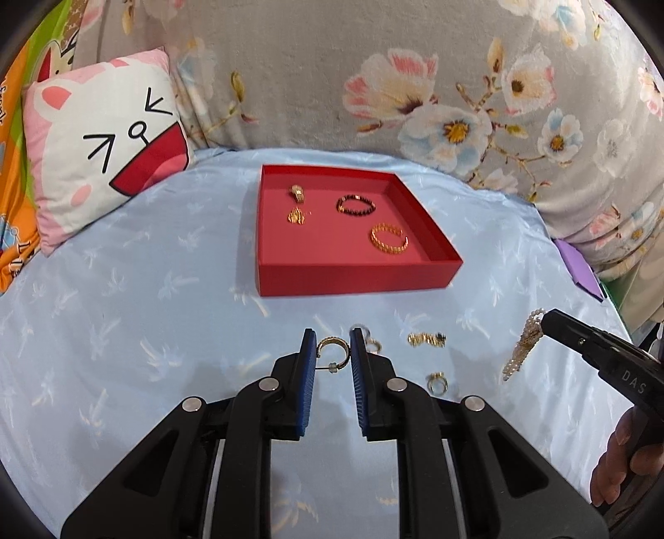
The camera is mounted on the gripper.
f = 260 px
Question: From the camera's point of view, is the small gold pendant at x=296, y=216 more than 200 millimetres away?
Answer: yes

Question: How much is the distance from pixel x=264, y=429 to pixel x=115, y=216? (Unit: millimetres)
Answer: approximately 442 millimetres

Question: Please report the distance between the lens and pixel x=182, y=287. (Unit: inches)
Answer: approximately 9.6 inches

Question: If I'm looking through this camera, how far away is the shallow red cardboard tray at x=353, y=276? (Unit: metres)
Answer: approximately 0.261 metres

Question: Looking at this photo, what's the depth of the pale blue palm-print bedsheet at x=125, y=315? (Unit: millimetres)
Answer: approximately 199 millimetres

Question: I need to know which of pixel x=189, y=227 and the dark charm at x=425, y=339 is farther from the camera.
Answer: pixel x=189, y=227

